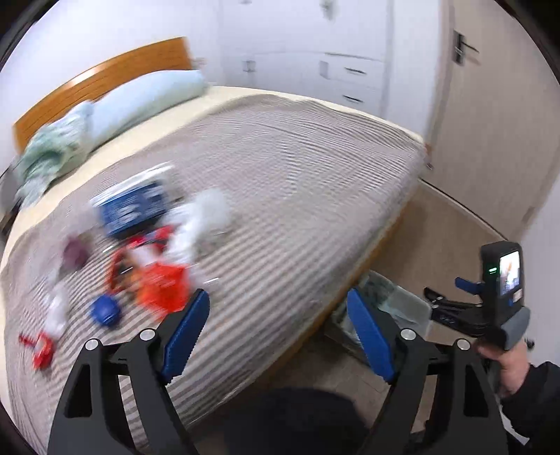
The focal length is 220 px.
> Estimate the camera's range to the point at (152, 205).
0.314 metres
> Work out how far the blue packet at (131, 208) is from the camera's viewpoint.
0.297 metres
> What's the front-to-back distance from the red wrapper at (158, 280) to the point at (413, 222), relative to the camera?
0.741 metres
